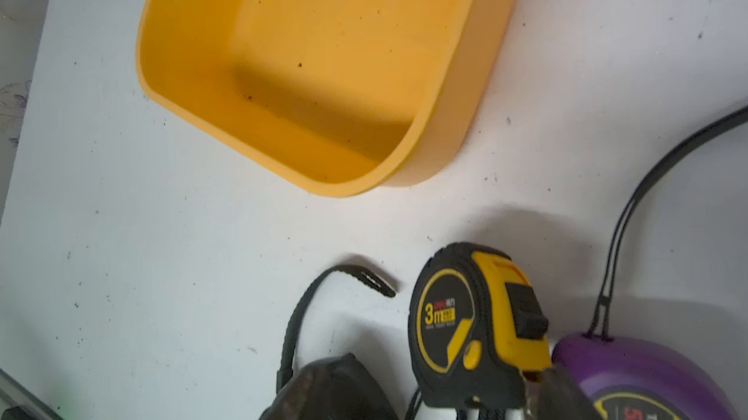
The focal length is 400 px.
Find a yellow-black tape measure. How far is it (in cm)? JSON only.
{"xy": [478, 324], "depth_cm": 14.6}
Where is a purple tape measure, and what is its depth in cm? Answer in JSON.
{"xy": [655, 396], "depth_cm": 13.4}
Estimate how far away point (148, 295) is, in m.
0.334
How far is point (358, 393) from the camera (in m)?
0.197
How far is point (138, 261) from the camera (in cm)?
34.7
